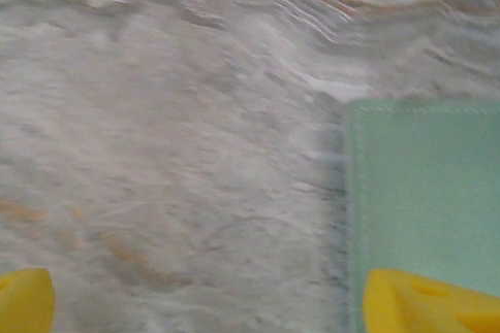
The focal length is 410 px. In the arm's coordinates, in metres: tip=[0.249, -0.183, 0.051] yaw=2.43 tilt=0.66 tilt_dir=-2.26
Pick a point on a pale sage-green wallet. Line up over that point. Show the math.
Pale sage-green wallet: at (437, 172)
Where the gripper would land: (210, 273)
Gap right in the picture ≈ 0.075 m
Gap up in the picture ≈ 0.033 m
Picture right, in the arm's axes = (cos(yaw), sin(yaw)) = (cos(2.43), sin(2.43)) = (-0.757, 0.653)
Picture up, in the arm's axes = (-sin(yaw), cos(yaw)) = (-0.653, -0.757)
Move = gap right * picture right + gap up * picture up = 0.075 * (-0.757, 0.653) + 0.033 * (-0.653, -0.757) = (-0.078, 0.024) m
Target = tip + move = (0.249, -0.183) + (-0.078, 0.024) = (0.171, -0.159) m
Distance to move = sqrt((-0.078)^2 + 0.024^2) = 0.082 m
Lined up to begin with (within 0.02 m)? 0.082 >= 0.02, so no
